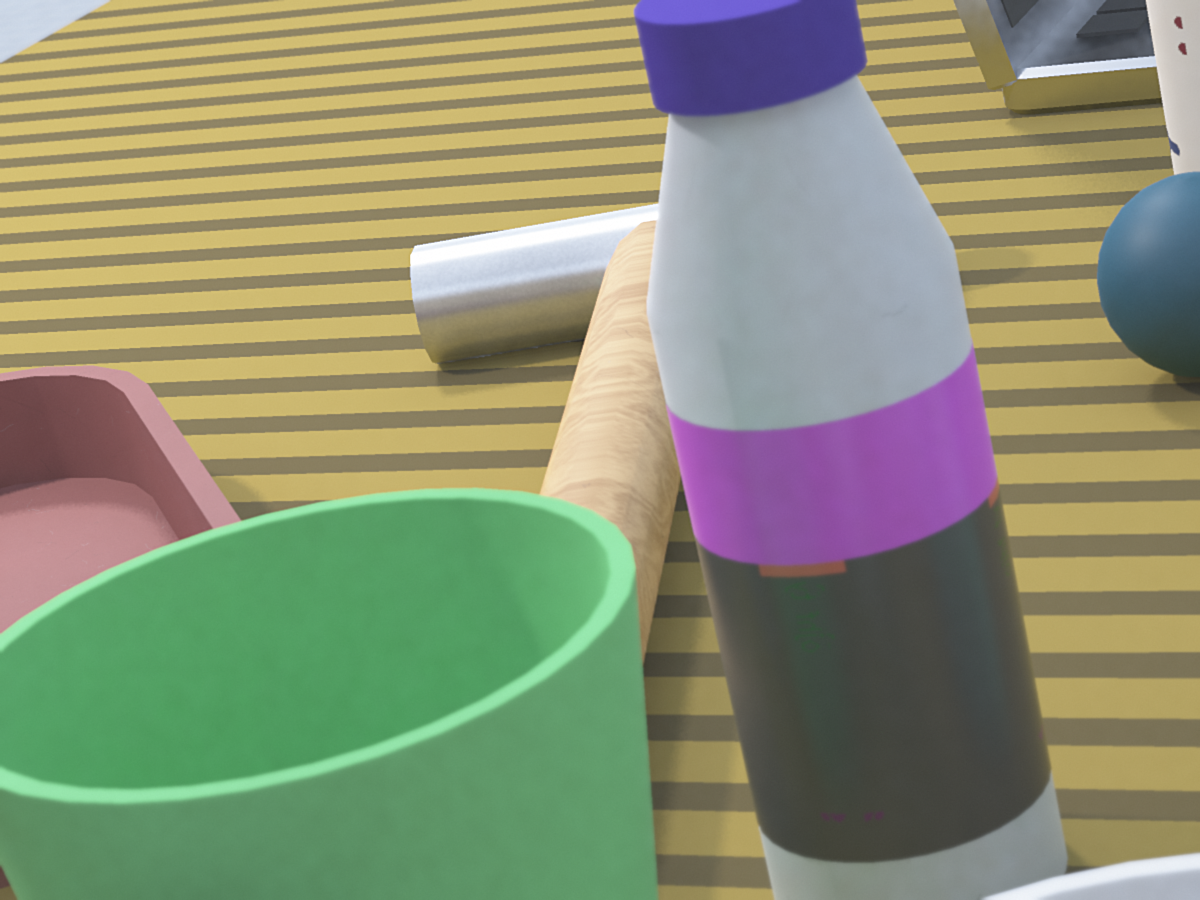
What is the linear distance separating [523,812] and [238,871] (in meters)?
0.033

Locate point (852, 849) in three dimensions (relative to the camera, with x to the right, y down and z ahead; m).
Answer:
(0.036, 0.057, 0.518)

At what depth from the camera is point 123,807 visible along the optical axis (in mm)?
405

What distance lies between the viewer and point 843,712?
20.07 inches

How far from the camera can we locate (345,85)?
1.078 m

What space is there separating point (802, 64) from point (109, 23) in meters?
0.774

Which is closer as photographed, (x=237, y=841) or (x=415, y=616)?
(x=237, y=841)

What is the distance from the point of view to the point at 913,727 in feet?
1.674

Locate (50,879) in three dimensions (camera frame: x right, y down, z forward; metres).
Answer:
(-0.063, 0.050, 0.420)

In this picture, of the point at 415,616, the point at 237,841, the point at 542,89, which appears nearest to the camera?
the point at 237,841

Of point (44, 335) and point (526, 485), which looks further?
point (44, 335)

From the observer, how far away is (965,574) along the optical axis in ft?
1.666

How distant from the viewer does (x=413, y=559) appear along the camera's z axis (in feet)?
1.566

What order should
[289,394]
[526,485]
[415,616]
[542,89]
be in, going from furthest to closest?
[542,89], [289,394], [526,485], [415,616]

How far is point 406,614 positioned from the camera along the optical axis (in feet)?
1.574

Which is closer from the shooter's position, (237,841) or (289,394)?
(237,841)

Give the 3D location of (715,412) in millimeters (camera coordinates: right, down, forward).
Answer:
(16, -5, 500)

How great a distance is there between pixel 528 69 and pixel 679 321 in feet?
1.835

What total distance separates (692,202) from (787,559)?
0.051 metres

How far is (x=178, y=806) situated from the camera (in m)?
0.403

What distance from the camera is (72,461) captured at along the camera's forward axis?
78.5cm

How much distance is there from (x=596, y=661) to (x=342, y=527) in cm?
6.8

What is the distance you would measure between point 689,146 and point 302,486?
0.920 ft
